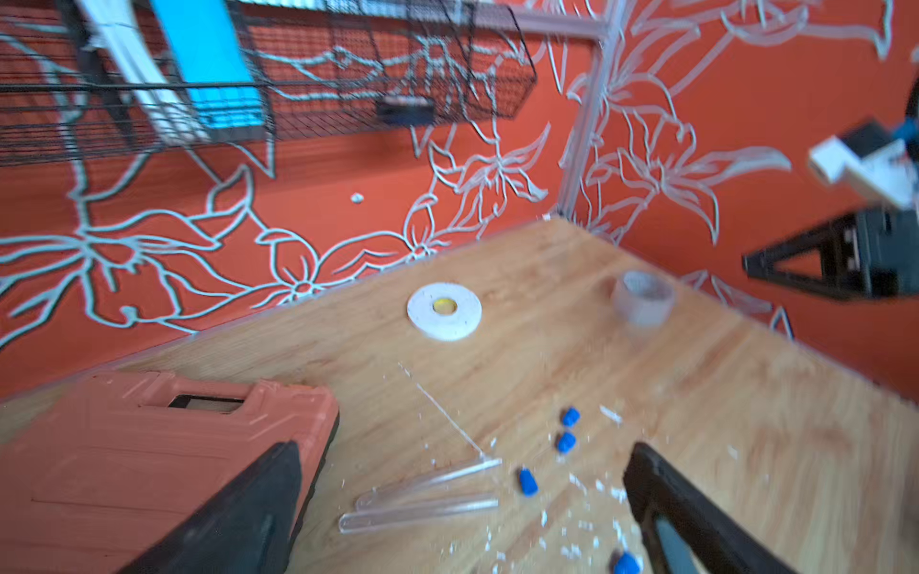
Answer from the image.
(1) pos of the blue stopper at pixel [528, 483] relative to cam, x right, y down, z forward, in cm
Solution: (6.5, 20.0, 33.5)
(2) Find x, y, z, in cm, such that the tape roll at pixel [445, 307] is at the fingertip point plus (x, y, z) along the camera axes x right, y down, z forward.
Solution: (-3.3, -0.4, 43.9)
